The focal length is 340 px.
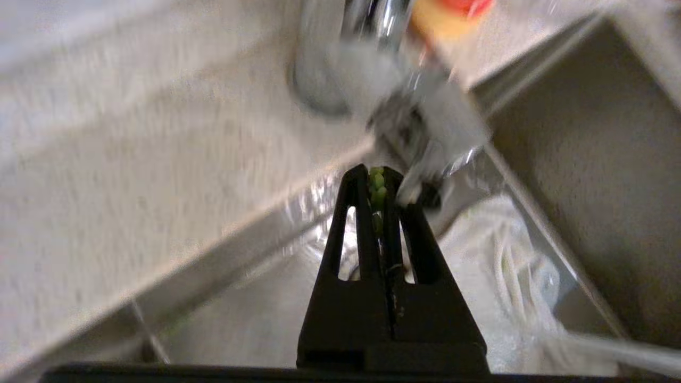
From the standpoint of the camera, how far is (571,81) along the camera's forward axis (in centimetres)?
34.7

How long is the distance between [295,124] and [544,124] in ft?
1.088

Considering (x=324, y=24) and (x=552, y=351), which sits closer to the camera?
(x=324, y=24)

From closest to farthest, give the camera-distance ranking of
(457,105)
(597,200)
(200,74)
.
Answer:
(457,105) < (200,74) < (597,200)

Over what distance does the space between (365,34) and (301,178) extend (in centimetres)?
9.2

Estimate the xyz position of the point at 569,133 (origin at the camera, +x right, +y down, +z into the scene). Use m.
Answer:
(0.257, -0.066, 0.385)

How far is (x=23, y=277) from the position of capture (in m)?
0.171

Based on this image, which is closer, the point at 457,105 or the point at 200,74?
the point at 457,105

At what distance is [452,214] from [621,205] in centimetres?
18.8

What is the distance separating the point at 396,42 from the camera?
0.474 feet

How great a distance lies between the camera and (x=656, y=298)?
409 millimetres

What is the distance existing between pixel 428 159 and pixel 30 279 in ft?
0.668

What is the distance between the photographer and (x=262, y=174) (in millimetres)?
203

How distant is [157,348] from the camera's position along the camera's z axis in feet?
1.212

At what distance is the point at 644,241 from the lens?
1.255 ft

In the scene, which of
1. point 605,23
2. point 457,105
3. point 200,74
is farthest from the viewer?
point 605,23

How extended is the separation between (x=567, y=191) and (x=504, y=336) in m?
0.202

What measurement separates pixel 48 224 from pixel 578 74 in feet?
1.442

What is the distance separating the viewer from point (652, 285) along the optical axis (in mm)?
405

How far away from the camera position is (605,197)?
39.3cm

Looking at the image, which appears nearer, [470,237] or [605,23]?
[605,23]

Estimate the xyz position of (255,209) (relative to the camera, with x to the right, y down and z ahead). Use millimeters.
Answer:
(-50, 10, 198)

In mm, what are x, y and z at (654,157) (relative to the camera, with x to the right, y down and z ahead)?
(298, -33, 325)
